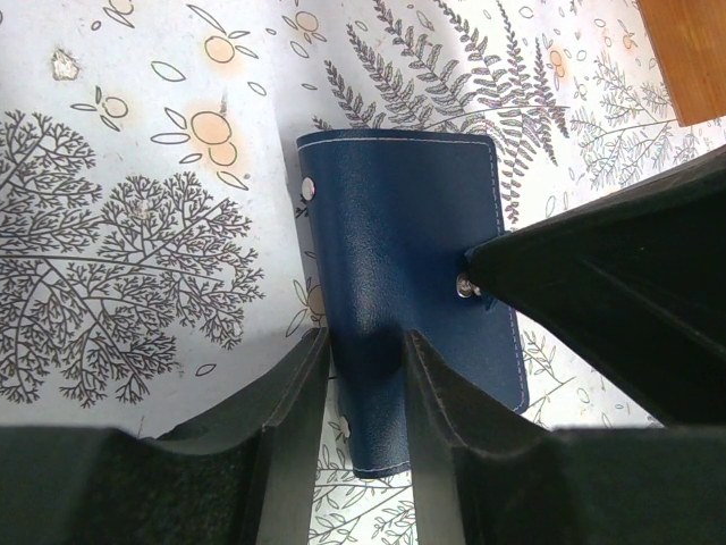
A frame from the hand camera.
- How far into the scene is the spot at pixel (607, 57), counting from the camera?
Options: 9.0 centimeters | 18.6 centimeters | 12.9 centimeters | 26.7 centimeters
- 26.7 centimeters
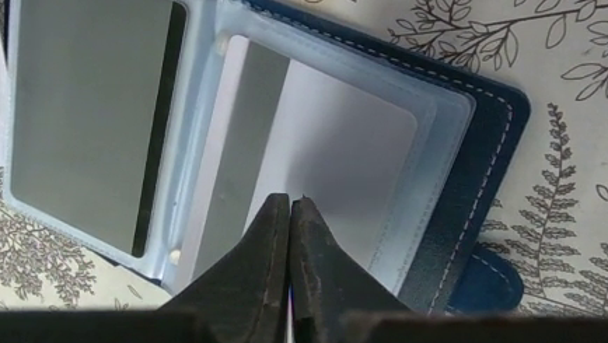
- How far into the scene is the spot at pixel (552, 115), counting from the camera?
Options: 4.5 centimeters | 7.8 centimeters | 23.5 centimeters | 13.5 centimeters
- 13.5 centimeters
